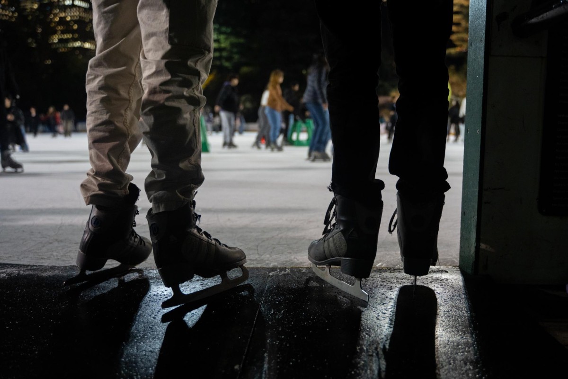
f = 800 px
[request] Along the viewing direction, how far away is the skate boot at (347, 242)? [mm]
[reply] 2160 millimeters
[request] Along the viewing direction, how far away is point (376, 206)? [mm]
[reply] 2161 millimeters
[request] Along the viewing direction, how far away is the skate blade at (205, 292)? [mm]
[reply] 2169 millimeters
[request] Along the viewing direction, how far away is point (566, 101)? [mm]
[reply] 2242 millimeters
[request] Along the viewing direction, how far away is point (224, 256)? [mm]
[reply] 2201 millimeters
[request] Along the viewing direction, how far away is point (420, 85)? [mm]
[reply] 2162 millimeters
